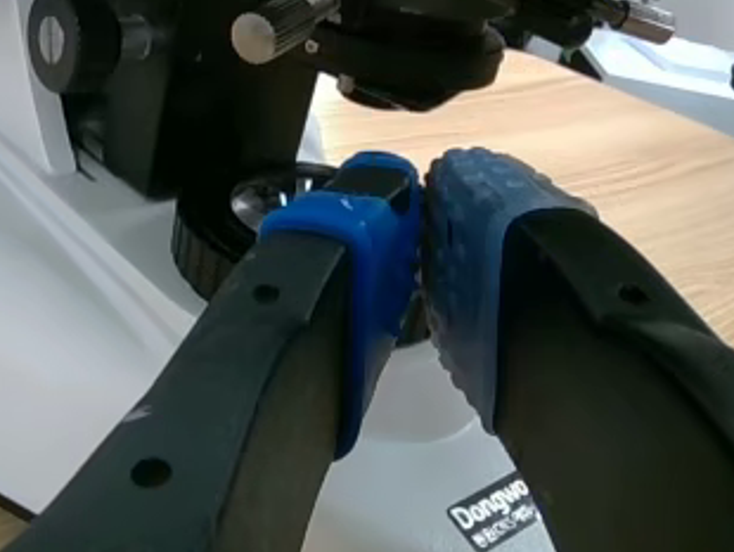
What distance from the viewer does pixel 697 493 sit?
0.258ft

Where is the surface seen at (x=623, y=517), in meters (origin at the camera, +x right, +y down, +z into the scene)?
(0.024, 0.023, 0.091)

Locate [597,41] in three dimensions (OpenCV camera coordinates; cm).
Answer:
(48.5, -49.5, 194.1)

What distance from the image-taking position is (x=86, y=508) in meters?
0.069

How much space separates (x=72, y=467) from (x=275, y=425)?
0.384ft

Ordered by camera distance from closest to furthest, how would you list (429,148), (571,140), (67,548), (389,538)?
1. (67,548)
2. (389,538)
3. (429,148)
4. (571,140)

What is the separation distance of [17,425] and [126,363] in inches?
1.23

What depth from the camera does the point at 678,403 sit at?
8.0 cm

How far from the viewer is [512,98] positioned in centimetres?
63.4

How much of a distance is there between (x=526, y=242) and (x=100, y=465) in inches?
2.16

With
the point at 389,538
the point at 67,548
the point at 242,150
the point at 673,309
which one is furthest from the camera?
the point at 242,150

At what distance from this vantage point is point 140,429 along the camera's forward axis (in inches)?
3.04

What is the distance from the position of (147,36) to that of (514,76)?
0.535 metres

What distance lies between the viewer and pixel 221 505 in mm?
70

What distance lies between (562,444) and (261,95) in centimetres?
12.4

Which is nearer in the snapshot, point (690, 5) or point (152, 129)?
point (152, 129)

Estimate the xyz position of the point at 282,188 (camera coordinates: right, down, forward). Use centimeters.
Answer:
(-1.8, -1.9, 20.1)

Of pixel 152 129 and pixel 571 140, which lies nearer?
pixel 152 129

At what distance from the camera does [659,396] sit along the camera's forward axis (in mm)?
83

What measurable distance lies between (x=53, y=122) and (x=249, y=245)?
0.067 meters

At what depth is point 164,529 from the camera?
0.220 ft

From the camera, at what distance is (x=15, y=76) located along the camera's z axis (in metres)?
0.215

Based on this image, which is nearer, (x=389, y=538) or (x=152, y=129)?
(x=389, y=538)
